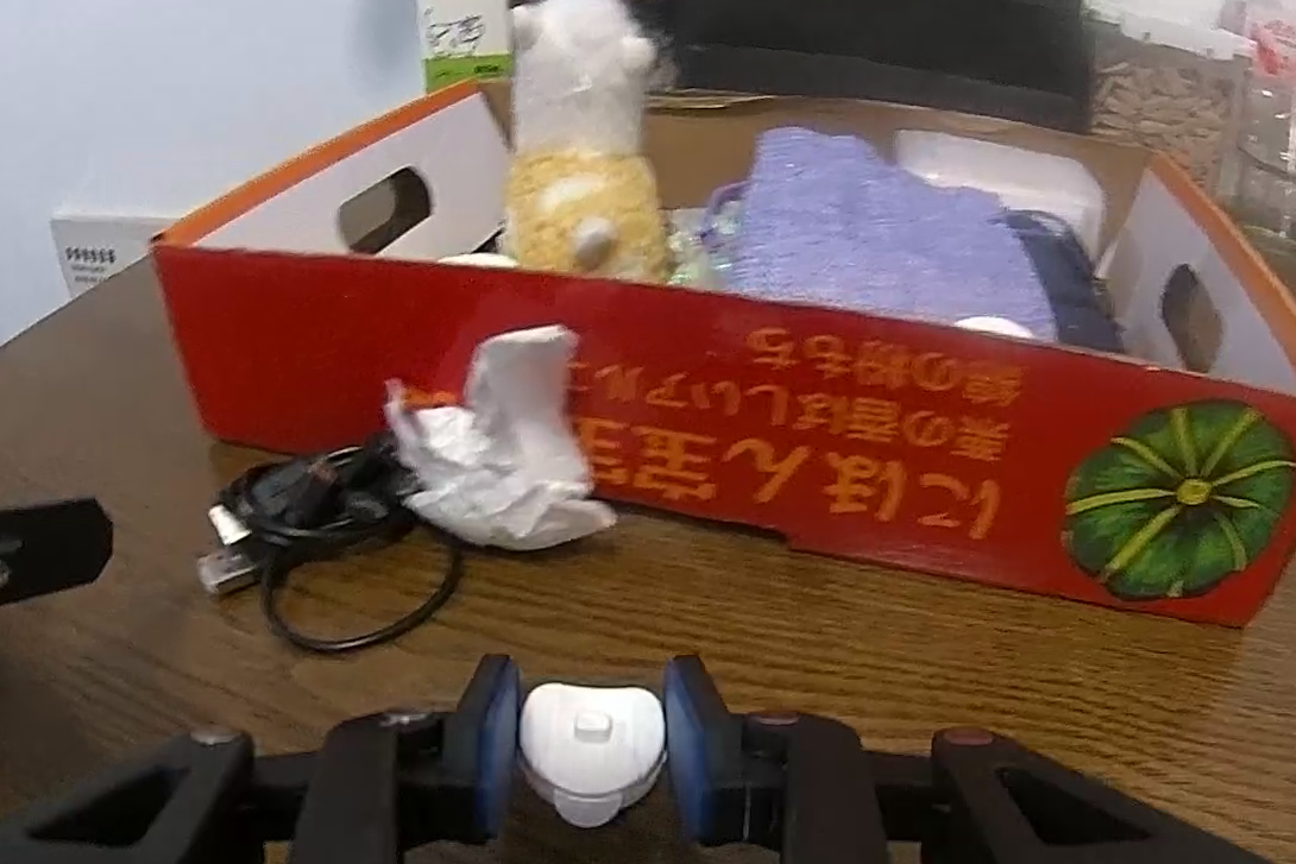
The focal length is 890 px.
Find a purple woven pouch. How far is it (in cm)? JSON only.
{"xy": [837, 228], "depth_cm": 25.2}
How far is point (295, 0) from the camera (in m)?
0.77
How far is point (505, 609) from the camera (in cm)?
21.2
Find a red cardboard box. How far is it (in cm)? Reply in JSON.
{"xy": [1161, 474], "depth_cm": 17.1}
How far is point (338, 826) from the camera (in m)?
0.07
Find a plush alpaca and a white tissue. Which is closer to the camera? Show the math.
Plush alpaca: pixel (586, 212), depth ~ 28.5 cm
White tissue: pixel (501, 464), depth ~ 20.0 cm
Depths: 20.0 < 28.5
Closer: white tissue
